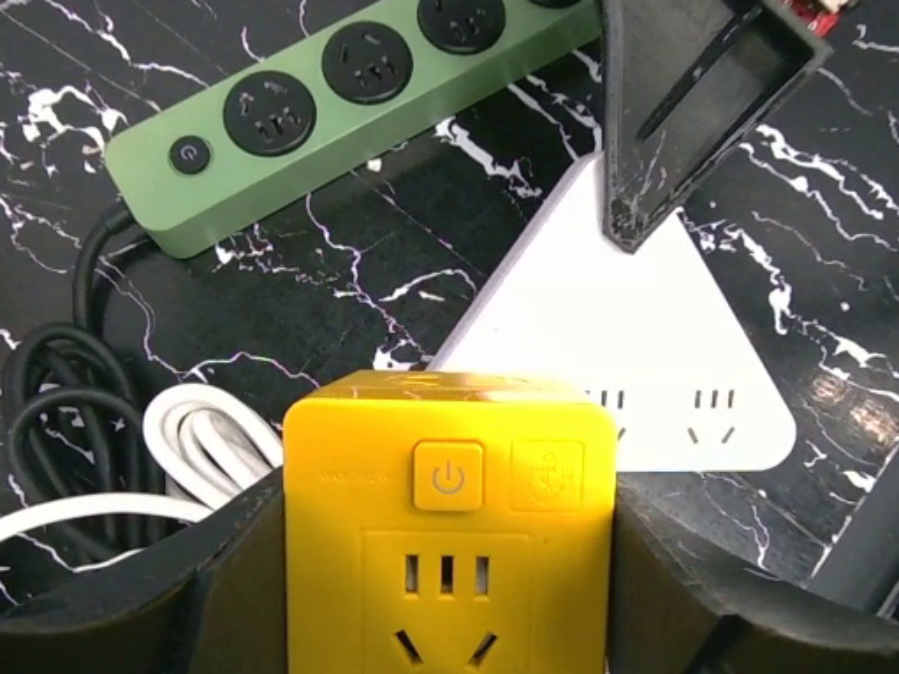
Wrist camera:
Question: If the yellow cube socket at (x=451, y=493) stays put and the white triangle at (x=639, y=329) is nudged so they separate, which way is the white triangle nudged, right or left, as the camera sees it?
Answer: right

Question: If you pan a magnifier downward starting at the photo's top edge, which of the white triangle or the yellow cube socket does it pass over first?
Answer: the white triangle

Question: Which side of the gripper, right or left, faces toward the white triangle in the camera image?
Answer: right

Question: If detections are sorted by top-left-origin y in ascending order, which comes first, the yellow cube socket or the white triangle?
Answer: the white triangle

